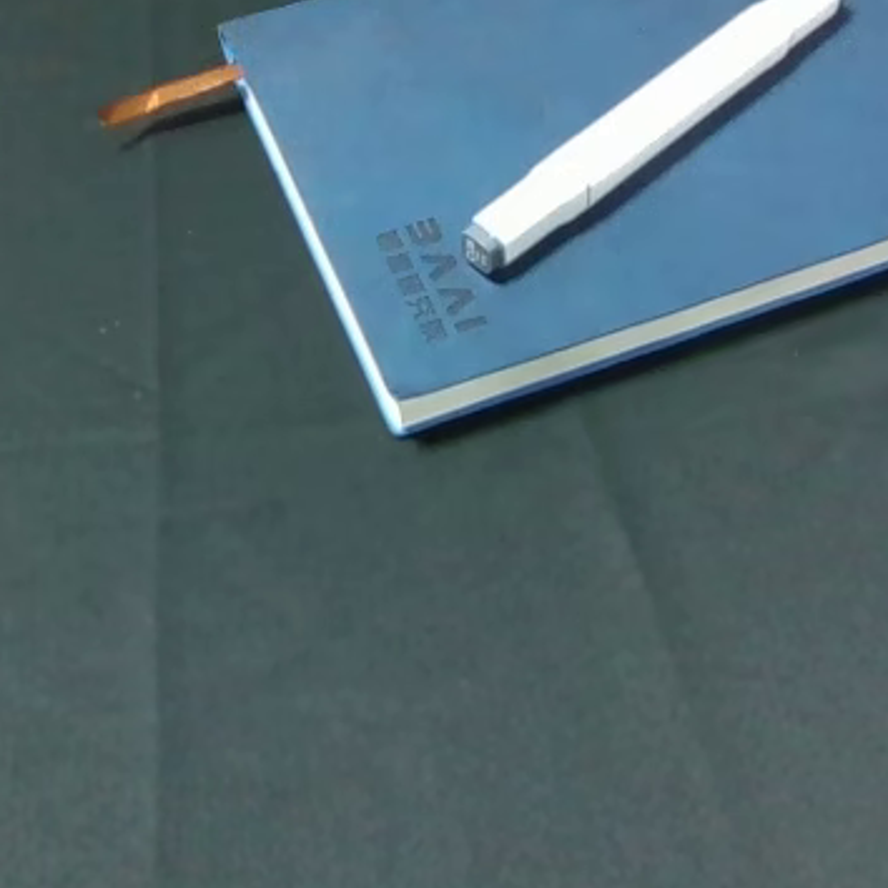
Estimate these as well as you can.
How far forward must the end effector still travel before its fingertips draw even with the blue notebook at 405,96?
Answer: 0.344 meters
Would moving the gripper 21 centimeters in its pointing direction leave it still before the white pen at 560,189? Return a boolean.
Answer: True
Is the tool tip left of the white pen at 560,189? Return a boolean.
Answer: True
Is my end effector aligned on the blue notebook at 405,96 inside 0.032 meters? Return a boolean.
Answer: True
